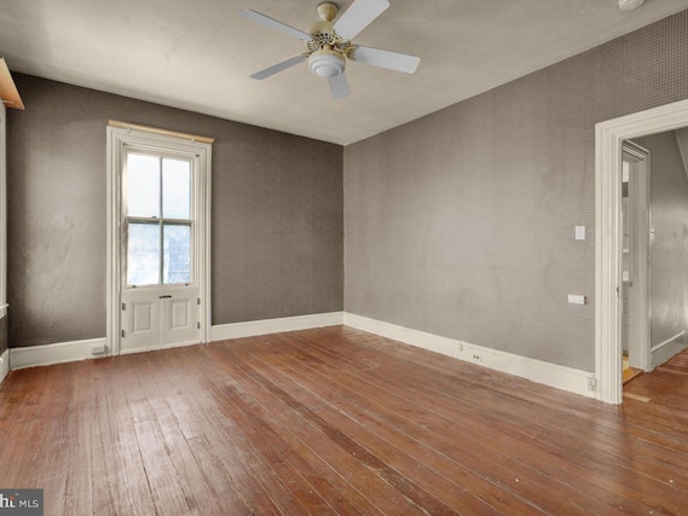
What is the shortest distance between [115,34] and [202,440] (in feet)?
10.7

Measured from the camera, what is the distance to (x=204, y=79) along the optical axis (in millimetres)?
3841

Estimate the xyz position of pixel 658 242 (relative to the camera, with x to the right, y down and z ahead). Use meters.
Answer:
(3.53, -0.18, 4.11)

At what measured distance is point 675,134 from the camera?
4.30m

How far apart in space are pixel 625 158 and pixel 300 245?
13.6ft

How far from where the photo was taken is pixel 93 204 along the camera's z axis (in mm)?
4189

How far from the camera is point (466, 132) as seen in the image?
4222 millimetres

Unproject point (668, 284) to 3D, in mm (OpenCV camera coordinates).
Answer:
(3790, 311, 4279)

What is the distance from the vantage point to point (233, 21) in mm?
2849

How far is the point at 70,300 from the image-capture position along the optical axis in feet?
13.4

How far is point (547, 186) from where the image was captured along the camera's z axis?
11.4 feet

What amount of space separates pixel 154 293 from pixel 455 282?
3.67 m

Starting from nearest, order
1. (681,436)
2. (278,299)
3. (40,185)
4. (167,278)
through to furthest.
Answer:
(681,436) → (40,185) → (167,278) → (278,299)

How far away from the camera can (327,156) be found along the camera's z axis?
6.03 meters

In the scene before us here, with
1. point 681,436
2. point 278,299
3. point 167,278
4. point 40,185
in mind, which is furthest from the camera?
point 278,299

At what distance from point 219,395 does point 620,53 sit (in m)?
4.36

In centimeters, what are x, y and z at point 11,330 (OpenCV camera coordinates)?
(-339, 74, 380)

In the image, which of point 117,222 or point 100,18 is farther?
point 117,222

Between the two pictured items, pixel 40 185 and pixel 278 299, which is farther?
pixel 278 299

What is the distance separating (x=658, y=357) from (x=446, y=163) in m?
3.14

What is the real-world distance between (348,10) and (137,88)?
3096mm

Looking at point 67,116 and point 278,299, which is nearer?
point 67,116

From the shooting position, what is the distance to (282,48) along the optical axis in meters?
3.23
